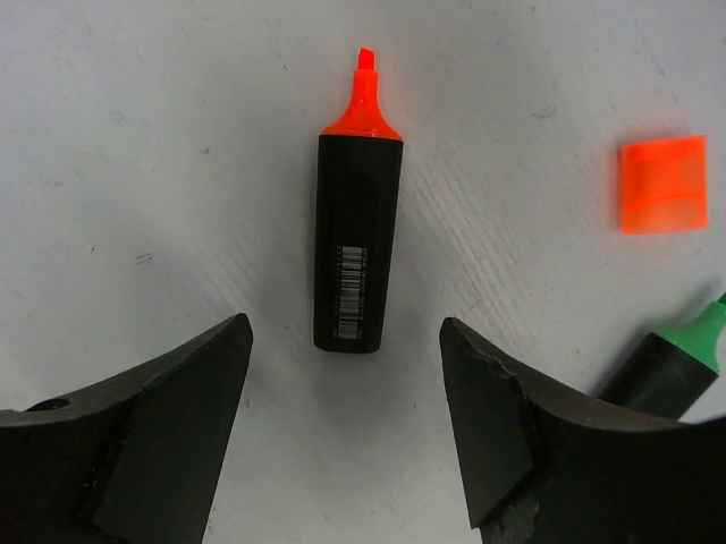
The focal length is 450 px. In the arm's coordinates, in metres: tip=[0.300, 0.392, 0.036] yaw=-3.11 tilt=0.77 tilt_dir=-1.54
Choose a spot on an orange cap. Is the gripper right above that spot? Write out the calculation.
Orange cap: pixel (664, 170)
Where the gripper would land: (345, 325)
Error right in the image ~ 0.105 m
Error up in the image ~ 0.053 m
Image right, in the arm's axes = (cos(yaw), sin(yaw)) = (cos(-3.11), sin(-3.11)) = (-1.000, -0.032)
Image up, in the arm's axes = (-sin(yaw), cos(yaw)) = (0.032, -1.000)
Move = error right * image right + error up * image up = 0.105 * (-1.000, -0.032) + 0.053 * (0.032, -1.000) = (-0.103, -0.056) m
Goal = tip + move = (0.300, 0.392) + (-0.103, -0.056) = (0.197, 0.336) m
Distance to move = sqrt((-0.103)**2 + (-0.056)**2) = 0.117 m
Lined up (within 0.02 m)? 0.117 >= 0.02, so no
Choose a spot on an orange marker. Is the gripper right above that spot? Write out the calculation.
Orange marker: pixel (359, 147)
Where the gripper would land: (345, 325)
Error right in the image ~ 0.004 m
Error up in the image ~ 0.058 m
Image right, in the arm's axes = (cos(yaw), sin(yaw)) = (cos(-3.11), sin(-3.11)) = (-1.000, -0.032)
Image up, in the arm's axes = (-sin(yaw), cos(yaw)) = (0.032, -1.000)
Move = error right * image right + error up * image up = 0.004 * (-1.000, -0.032) + 0.058 * (0.032, -1.000) = (-0.002, -0.058) m
Goal = tip + move = (0.300, 0.392) + (-0.002, -0.058) = (0.298, 0.334) m
Distance to move = sqrt((-0.002)**2 + (-0.058)**2) = 0.058 m
Lined up (within 0.02 m)? 0.058 >= 0.02, so no
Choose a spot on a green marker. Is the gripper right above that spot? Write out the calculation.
Green marker: pixel (672, 367)
Where the gripper would land: (345, 325)
Error right in the image ~ 0.114 m
Error up in the image ~ -0.015 m
Image right, in the arm's axes = (cos(yaw), sin(yaw)) = (cos(-3.11), sin(-3.11)) = (-1.000, -0.032)
Image up, in the arm's axes = (-sin(yaw), cos(yaw)) = (0.032, -1.000)
Move = error right * image right + error up * image up = 0.114 * (-1.000, -0.032) + (-0.015) * (0.032, -1.000) = (-0.114, 0.011) m
Goal = tip + move = (0.300, 0.392) + (-0.114, 0.011) = (0.186, 0.403) m
Distance to move = sqrt((-0.114)**2 + 0.011**2) = 0.115 m
Lined up (within 0.02 m)? 0.115 >= 0.02, so no
